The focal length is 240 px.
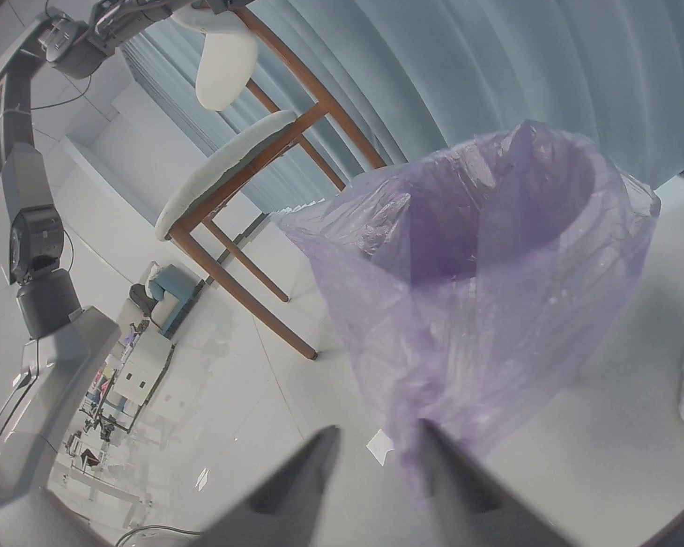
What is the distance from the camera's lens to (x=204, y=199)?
0.424 m

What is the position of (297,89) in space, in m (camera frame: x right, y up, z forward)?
(-0.172, 0.640, 0.750)

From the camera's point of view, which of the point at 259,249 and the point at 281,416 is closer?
the point at 281,416

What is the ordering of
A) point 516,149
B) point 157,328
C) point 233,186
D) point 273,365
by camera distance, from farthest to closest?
point 157,328 → point 273,365 → point 233,186 → point 516,149

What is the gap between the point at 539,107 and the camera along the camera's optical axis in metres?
0.297

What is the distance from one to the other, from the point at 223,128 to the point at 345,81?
1475 millimetres

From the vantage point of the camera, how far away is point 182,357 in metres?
1.674

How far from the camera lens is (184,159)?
9.410ft

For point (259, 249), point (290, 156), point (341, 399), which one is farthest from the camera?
point (259, 249)

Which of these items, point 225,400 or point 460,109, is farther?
point 225,400

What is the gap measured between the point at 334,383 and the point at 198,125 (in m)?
2.696

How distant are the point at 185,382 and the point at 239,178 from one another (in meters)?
1.286

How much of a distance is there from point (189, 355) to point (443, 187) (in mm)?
1870

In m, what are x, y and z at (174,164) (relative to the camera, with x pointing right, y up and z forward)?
(-2.251, 1.472, 2.847)

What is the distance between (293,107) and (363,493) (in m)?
1.120

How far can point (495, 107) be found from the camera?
41.9 centimetres

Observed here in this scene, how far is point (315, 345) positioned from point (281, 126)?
0.489 metres

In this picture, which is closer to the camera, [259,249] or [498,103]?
[498,103]

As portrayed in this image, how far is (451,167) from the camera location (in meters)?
0.251

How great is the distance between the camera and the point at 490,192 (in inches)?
9.22

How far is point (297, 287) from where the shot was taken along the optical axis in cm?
93.3

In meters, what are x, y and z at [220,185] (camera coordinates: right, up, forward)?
(-0.231, 0.168, 0.436)

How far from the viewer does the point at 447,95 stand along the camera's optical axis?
42.7 centimetres
